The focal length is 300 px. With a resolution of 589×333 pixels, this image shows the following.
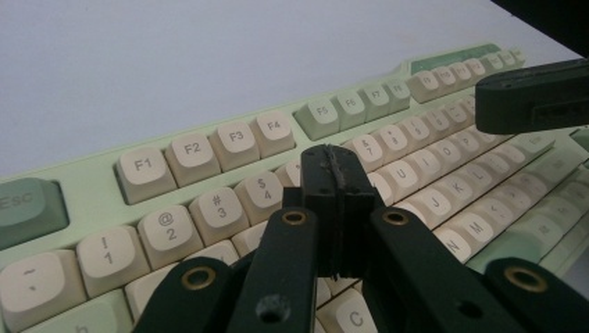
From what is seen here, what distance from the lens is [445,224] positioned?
0.457 feet

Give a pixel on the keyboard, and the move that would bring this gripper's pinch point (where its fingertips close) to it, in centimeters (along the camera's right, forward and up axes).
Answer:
(172, 160), offset (-5.7, 0.5, 0.4)

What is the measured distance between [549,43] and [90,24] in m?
0.516

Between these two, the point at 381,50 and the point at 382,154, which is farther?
the point at 381,50

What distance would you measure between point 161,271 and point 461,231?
4.86 inches

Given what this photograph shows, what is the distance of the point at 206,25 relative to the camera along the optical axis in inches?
9.73

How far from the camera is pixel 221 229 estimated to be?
108 mm

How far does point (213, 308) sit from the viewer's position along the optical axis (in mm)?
50

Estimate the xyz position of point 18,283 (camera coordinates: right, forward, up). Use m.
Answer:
(-0.077, 0.083, -0.033)

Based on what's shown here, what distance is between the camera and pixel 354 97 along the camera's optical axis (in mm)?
162

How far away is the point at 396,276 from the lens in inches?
2.27

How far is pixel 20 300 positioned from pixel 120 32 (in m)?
0.199

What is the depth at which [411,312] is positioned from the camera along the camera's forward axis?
51 mm

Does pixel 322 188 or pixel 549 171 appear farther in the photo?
pixel 549 171

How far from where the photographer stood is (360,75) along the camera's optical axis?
25.1 centimetres

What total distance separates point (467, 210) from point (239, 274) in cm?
12.7

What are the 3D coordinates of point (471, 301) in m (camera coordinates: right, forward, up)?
(0.028, 0.047, -0.021)

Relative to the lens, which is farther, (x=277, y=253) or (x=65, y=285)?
(x=65, y=285)
